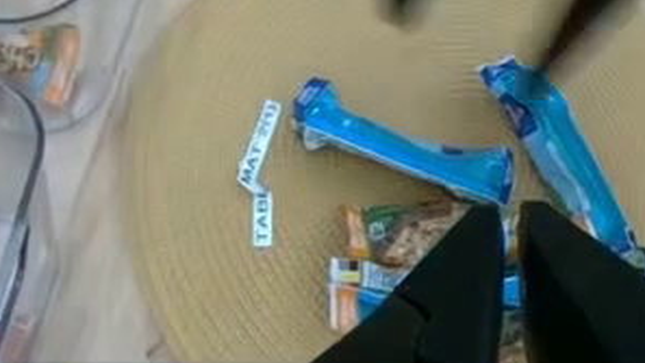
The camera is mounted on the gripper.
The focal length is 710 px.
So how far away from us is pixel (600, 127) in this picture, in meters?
0.417 m.

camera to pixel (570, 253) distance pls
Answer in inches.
3.2 in.

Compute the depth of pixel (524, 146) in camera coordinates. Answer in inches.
15.8 in.

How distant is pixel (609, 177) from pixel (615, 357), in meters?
0.372 m.

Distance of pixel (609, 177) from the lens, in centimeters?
40.2 cm.

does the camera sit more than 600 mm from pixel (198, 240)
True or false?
False.

